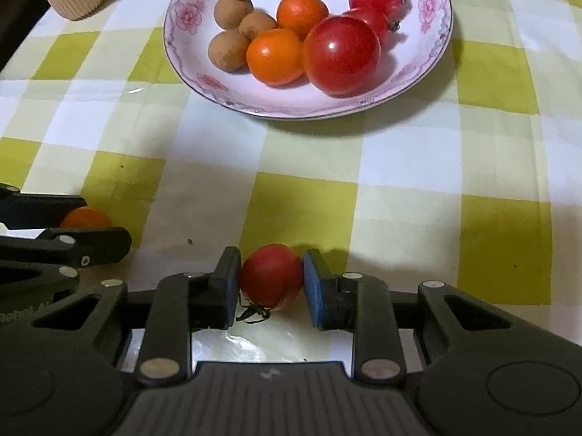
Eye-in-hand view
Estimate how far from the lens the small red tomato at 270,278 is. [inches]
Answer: 5.2 in.
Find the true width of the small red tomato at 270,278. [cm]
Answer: 2.4 cm.
